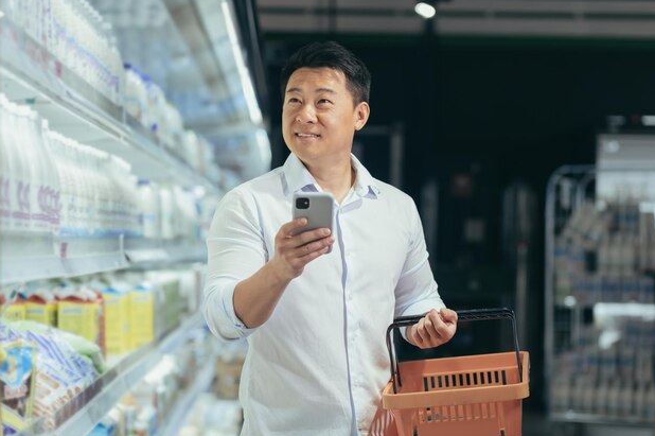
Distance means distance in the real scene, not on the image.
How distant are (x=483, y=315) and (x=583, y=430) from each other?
5642mm

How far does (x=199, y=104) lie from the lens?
626 centimetres

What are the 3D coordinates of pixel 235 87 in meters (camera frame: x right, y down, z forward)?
(-0.53, -0.75, 5.26)

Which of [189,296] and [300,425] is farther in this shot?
[189,296]

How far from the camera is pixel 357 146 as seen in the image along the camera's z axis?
29.7 ft

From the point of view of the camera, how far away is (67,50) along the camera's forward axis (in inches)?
93.8

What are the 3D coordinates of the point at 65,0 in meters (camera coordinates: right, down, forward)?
(-0.74, -0.61, 2.58)

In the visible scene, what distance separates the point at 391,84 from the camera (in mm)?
9298

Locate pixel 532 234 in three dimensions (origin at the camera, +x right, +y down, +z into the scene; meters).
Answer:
(1.99, 0.16, 8.90)

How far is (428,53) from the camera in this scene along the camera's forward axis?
903 cm

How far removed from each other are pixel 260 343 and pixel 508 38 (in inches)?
298

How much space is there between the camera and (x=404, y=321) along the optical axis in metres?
2.13

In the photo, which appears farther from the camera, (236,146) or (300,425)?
(236,146)

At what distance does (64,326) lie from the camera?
272 centimetres

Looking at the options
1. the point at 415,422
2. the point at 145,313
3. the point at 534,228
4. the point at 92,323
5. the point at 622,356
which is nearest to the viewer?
the point at 415,422

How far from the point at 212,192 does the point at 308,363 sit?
3875 millimetres

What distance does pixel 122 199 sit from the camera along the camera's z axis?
3198mm

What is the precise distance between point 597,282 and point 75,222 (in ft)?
17.8

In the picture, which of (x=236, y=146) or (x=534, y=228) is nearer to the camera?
(x=236, y=146)

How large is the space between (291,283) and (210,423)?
3214 mm

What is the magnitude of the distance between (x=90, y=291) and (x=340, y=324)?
1112 millimetres

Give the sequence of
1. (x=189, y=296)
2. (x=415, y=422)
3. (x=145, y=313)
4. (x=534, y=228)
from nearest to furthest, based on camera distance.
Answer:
(x=415, y=422) < (x=145, y=313) < (x=189, y=296) < (x=534, y=228)

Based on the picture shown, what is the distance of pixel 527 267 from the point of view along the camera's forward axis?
8.72m
